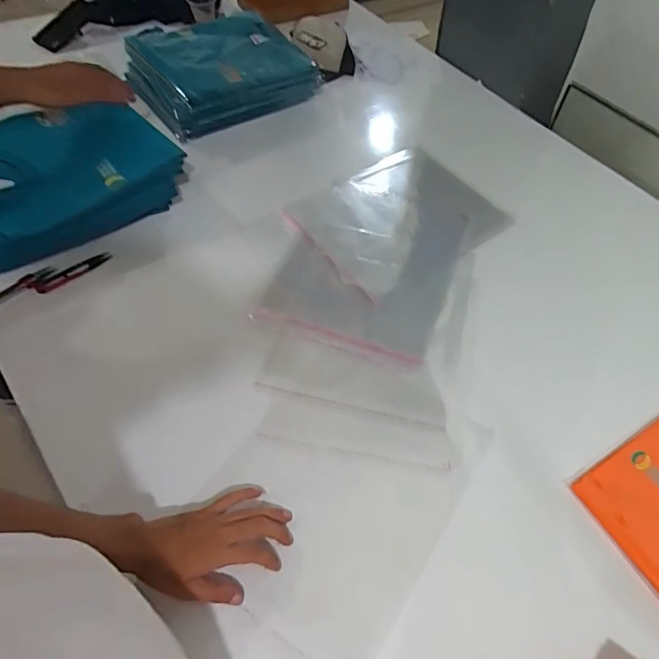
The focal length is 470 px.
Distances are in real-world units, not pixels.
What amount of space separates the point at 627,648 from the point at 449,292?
0.587 metres

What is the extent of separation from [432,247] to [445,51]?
819mm

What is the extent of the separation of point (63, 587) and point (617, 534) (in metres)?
0.639

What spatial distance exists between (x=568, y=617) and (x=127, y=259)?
35.52 inches

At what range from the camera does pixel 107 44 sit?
134.9 cm

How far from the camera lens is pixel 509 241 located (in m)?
0.911

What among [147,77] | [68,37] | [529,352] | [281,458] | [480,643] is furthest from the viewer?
[68,37]

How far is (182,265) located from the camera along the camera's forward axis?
92.2 centimetres

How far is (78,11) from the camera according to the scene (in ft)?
4.337

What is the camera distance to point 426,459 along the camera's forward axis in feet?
2.232

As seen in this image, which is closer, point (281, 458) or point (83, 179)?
point (281, 458)

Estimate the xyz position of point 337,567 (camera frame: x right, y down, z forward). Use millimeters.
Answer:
(16, 304, 612)

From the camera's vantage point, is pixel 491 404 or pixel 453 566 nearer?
pixel 453 566

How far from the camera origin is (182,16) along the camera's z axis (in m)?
1.346

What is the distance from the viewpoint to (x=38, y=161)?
3.089 feet

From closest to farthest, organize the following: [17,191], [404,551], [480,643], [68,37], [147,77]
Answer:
[480,643] → [404,551] → [17,191] → [147,77] → [68,37]

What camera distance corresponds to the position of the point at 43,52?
1.355 meters

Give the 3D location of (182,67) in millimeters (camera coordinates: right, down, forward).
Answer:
(-301, -564, 1088)

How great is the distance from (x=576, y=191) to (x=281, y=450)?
2.774ft

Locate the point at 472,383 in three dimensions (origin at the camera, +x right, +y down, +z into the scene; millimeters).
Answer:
(242, 90, 760)

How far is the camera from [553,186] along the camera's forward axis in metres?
1.050

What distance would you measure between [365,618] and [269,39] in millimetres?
1198

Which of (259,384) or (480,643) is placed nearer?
(480,643)
